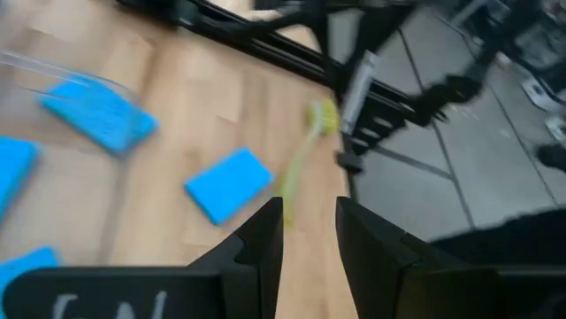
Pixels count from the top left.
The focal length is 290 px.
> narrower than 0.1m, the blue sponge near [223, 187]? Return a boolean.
True
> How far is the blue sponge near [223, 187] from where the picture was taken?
0.353m
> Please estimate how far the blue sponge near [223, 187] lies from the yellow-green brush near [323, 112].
0.236m
